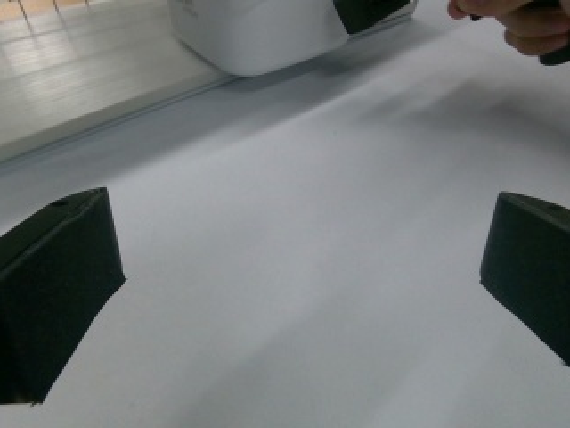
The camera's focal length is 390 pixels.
Q: distance camera pixel (x=412, y=223)
I need it in m.
A: about 0.207 metres
Q: Is the basket floor @ (x=31, y=81) less than 0.2 metres away from where the picture was taken?
A: no
Q: How far is the container @ (x=253, y=34) from where the picture was taken? I need it in m.
A: about 0.242 metres
Q: Camera distance of pixel (x=223, y=239)? I need it in m.
A: about 0.190 metres
Q: Guess how far pixel (x=362, y=107) is from the lens. I need it in m.
A: about 0.278 metres
